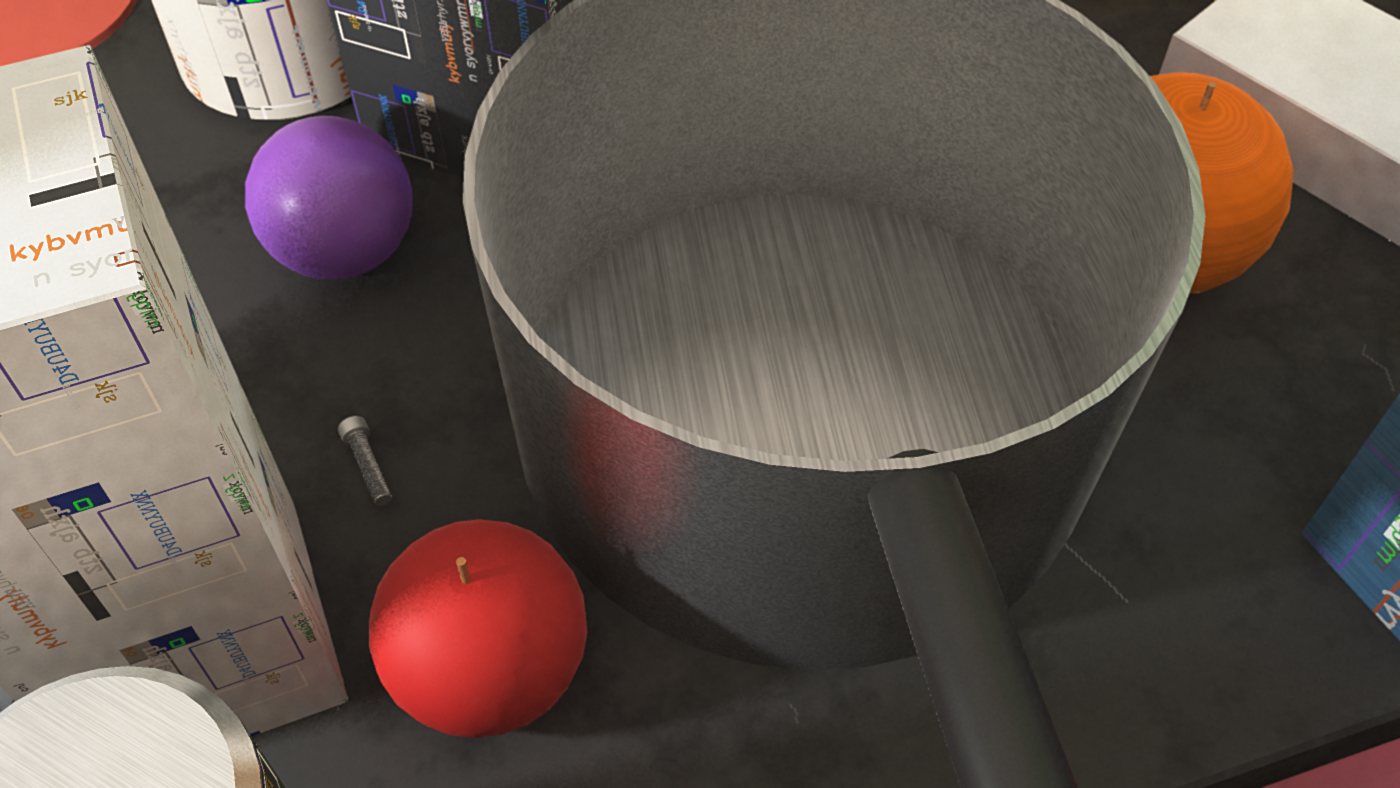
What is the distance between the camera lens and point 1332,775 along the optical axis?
1.073m

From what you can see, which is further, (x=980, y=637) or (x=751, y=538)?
(x=751, y=538)

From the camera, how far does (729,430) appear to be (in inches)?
18.28

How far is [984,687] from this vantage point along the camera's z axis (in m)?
0.281

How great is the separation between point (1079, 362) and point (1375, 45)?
0.187m

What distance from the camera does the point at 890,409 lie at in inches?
18.49

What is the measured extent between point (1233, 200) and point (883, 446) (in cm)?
13.7

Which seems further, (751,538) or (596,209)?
(596,209)

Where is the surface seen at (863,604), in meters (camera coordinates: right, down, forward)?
(0.045, 0.058, 0.383)

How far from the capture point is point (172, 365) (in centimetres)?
27.7

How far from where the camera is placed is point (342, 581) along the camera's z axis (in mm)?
436

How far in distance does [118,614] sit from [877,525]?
0.181m

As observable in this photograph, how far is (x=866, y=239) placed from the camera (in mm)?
514

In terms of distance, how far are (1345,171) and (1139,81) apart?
0.159 meters

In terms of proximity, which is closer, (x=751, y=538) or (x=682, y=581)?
(x=751, y=538)

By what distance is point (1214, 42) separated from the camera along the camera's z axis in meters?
0.534

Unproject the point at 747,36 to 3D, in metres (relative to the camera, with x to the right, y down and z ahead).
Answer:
(0.016, -0.119, 0.465)

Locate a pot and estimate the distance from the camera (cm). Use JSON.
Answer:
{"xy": [831, 320], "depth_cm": 49.2}
